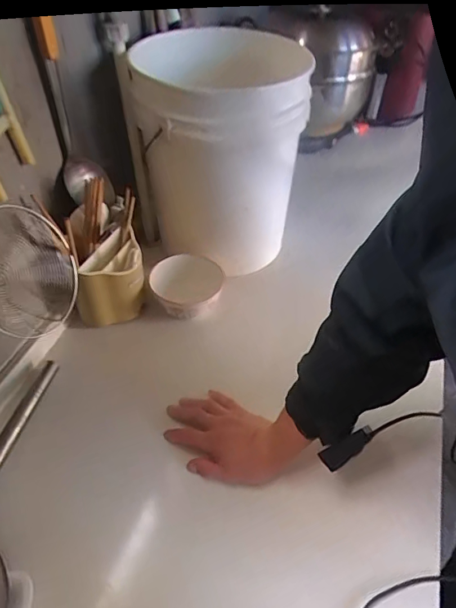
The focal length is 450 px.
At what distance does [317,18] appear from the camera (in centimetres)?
104.9

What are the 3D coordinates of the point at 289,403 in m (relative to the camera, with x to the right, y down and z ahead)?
(0.075, 0.122, 0.548)

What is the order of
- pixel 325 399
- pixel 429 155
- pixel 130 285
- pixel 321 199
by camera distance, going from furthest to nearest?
1. pixel 321 199
2. pixel 130 285
3. pixel 325 399
4. pixel 429 155

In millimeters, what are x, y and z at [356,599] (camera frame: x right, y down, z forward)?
(152, 351, 533)

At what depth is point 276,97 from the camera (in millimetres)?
637

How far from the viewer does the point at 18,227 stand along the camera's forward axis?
1.854 ft

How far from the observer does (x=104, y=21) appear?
2.115 ft

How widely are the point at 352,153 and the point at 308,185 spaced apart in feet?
0.55

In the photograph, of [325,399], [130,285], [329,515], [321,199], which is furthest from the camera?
[321,199]

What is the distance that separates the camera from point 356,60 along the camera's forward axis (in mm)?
1081

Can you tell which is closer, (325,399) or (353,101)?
(325,399)

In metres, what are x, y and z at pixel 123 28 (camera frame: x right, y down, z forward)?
(-0.153, -0.404, 0.658)

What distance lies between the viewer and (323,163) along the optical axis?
1.28m

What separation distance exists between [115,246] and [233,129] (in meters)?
0.25

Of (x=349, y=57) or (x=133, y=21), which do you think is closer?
(x=133, y=21)

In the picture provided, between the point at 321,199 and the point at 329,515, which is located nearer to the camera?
the point at 329,515

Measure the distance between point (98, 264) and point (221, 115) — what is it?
274mm

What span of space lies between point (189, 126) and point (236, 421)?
399 mm

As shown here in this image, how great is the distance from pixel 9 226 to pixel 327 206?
1.00 meters

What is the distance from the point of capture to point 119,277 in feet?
2.21

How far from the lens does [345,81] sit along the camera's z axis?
3.515 feet

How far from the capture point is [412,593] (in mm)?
523

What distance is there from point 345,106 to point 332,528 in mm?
940
